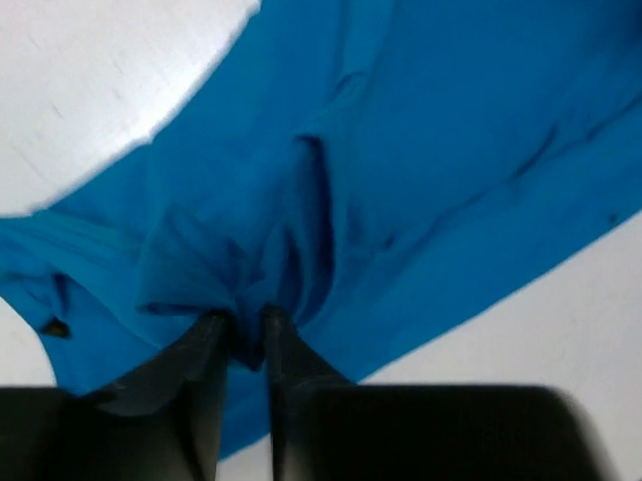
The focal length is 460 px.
The blue cloth at (396, 150) — left of the gripper or not? True or false?

false

Checking: how far is the blue cloth at (396, 150) from my camera right now?

roughly 27.0cm

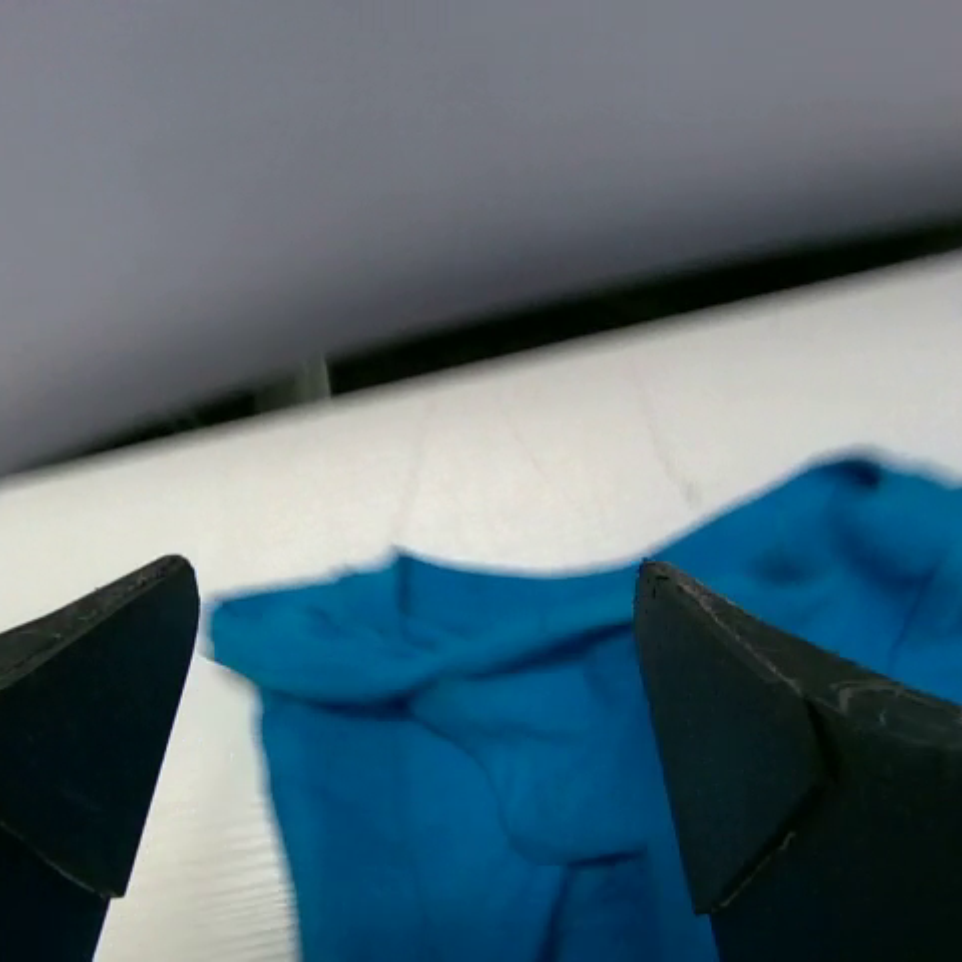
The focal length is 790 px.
The blue cloth at (469, 802) — left of the gripper or not? True or false?

false

Checking: how far is the blue cloth at (469, 802) from my camera right now?

roughly 20.3cm

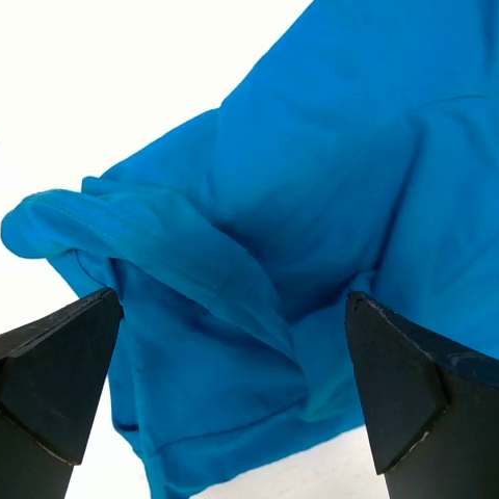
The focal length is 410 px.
The blue cloth at (394, 158) — left of the gripper or not? True or false?

false

Checking: how far is the blue cloth at (394, 158) from my camera right now?

roughly 19.9cm

